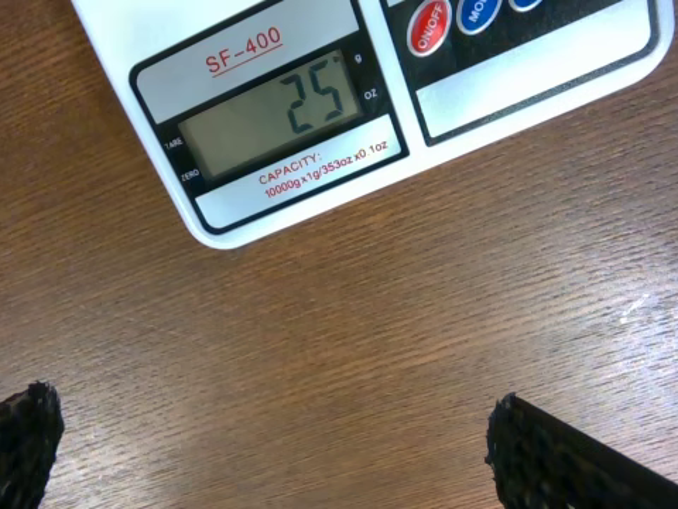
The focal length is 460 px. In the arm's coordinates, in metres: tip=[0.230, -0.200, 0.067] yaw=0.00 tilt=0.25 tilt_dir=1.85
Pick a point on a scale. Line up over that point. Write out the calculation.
Scale: at (300, 99)
Where the gripper would land: (295, 303)
Gap right in the image ≈ 0.001 m
Gap up in the image ≈ 0.069 m
Image right, in the arm's axes = (cos(yaw), sin(yaw)) = (cos(0.00), sin(0.00)) = (1.000, 0.000)
Image up, in the arm's axes = (-sin(yaw), cos(yaw)) = (0.000, 1.000)
Move = gap right · image right + gap up · image up = 0.001 · (1.000, 0.000) + 0.069 · (0.000, 1.000) = (0.001, 0.069) m
Target = tip + move = (0.230, -0.200) + (0.001, 0.069) = (0.231, -0.131) m
Length of the move = √(0.001² + 0.069²) = 0.069 m
Lined up to begin with (within 0.02 m)? 0.069 ≥ 0.02, so no
